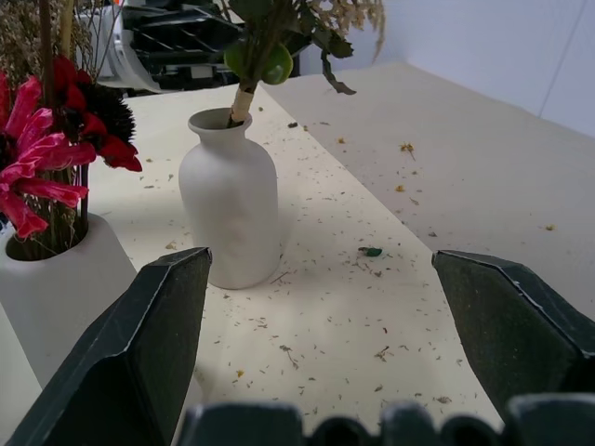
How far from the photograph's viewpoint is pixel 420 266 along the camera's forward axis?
33.5 centimetres

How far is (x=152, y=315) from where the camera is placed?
0.210ft

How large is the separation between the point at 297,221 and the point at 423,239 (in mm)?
128

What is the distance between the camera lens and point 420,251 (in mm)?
351

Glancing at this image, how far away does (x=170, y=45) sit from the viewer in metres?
0.221

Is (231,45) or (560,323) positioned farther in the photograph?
(231,45)

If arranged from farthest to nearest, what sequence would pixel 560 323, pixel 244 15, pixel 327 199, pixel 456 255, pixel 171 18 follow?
pixel 327 199
pixel 171 18
pixel 244 15
pixel 456 255
pixel 560 323

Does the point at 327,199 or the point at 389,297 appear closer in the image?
the point at 389,297

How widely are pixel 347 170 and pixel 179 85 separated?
0.267 m

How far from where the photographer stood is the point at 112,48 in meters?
0.249

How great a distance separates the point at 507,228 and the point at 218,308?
30.2 cm

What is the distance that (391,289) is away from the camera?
0.311 m

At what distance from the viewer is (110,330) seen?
6.1 cm

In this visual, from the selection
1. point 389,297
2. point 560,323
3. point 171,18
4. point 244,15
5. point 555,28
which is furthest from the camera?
point 555,28

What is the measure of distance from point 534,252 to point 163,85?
35.8cm

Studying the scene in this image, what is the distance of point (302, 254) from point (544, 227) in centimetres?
25.7

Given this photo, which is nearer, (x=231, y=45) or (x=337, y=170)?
(x=231, y=45)

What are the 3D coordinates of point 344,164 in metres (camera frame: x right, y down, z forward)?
(0.068, -0.077, 0.491)

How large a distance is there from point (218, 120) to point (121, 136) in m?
0.146

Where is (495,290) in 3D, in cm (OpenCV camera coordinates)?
(4.1, 1.4, 7.5)

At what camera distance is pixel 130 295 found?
68 millimetres

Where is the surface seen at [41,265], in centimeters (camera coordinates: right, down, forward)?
(-9.2, 1.6, 13.2)

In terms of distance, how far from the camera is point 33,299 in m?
0.135
